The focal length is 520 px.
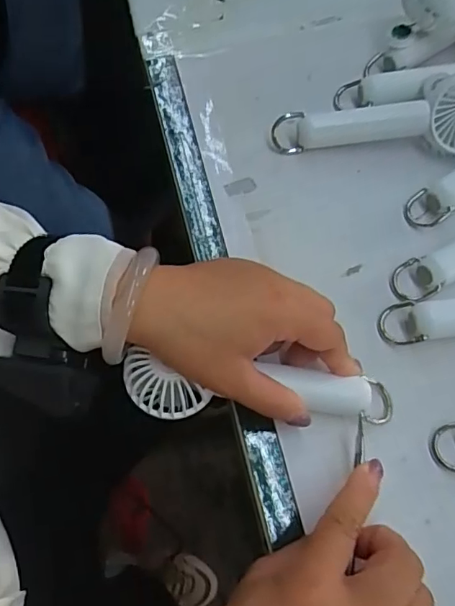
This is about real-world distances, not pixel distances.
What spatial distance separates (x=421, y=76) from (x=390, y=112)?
0.169 ft

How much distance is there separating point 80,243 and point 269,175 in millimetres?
176

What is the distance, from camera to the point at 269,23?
46.5cm

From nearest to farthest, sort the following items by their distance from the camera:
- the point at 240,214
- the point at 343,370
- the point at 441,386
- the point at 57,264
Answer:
the point at 57,264 → the point at 343,370 → the point at 441,386 → the point at 240,214

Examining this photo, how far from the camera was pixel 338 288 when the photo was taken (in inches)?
14.69

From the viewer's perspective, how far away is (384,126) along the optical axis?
0.405 m

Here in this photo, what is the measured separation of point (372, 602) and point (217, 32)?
442mm

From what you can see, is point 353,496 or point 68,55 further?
point 68,55

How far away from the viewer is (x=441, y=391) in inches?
13.66

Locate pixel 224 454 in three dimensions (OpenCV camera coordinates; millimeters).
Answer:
(-8, 299, 1020)

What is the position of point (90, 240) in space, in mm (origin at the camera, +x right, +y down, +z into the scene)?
(-79, -36, 289)

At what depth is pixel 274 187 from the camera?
39.8 centimetres

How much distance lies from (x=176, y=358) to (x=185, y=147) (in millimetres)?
197

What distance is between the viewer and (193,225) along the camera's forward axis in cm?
38.0

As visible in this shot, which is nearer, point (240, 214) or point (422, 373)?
point (422, 373)

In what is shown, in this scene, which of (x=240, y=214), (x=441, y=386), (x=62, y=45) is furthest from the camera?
(x=62, y=45)

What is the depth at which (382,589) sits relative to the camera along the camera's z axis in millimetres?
251

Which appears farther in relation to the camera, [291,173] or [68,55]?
[68,55]

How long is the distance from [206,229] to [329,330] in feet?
0.433

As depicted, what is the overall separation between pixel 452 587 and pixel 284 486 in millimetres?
104

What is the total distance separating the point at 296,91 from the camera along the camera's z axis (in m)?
0.442

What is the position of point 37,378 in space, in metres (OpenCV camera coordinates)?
(-0.111, 0.044, 0.291)

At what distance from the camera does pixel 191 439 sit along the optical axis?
1.032m
